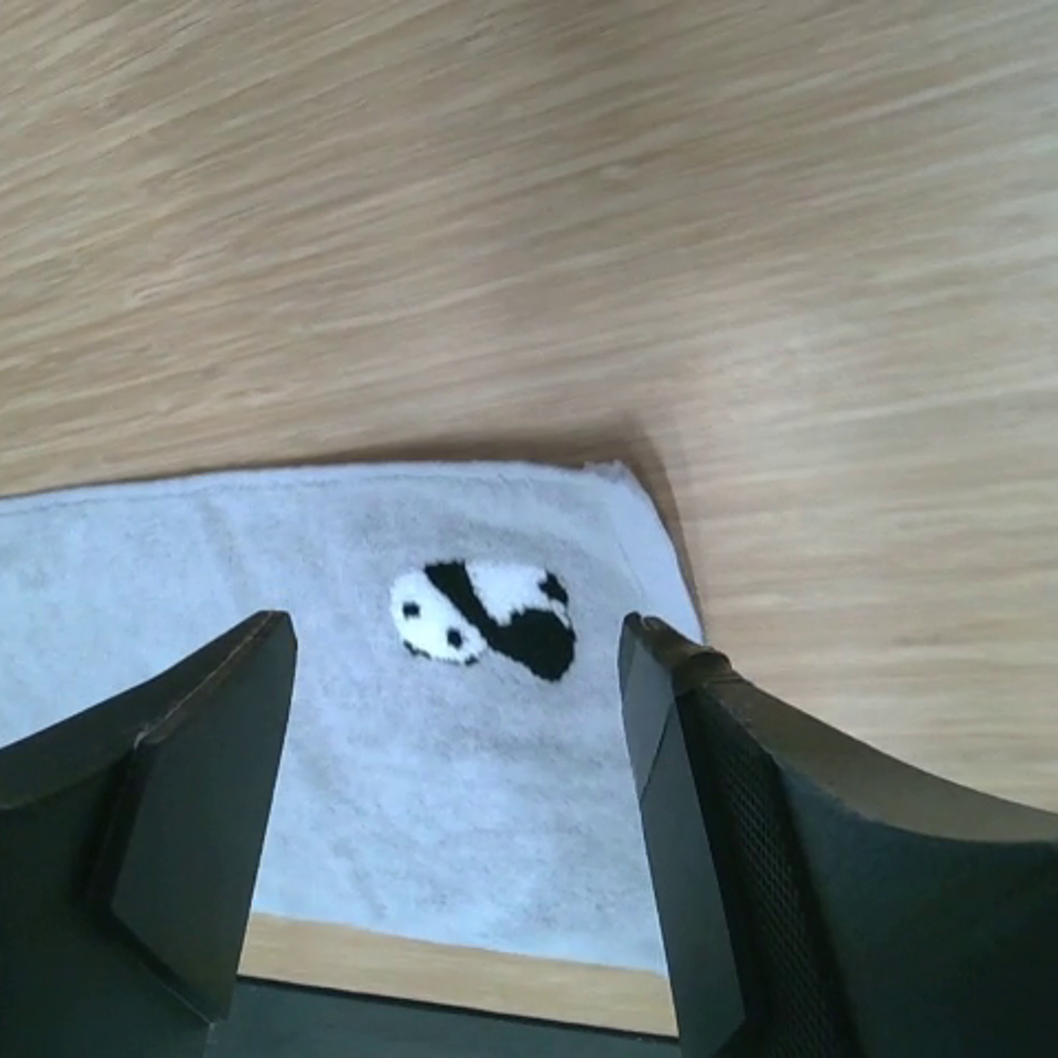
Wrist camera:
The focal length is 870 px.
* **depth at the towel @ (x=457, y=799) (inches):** 13.8
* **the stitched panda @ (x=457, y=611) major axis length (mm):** 64
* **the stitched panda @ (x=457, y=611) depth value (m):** 0.296
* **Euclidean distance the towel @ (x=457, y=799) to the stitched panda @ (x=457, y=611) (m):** 0.099
